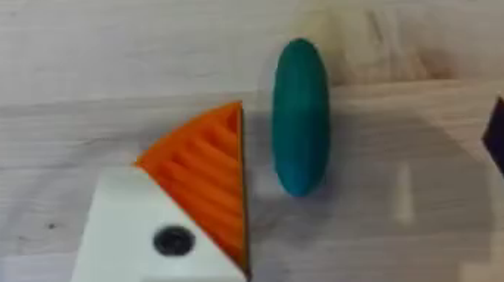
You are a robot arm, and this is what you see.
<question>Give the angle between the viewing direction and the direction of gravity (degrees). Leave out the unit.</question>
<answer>7</answer>
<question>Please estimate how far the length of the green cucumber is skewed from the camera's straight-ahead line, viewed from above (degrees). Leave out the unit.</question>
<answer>2</answer>
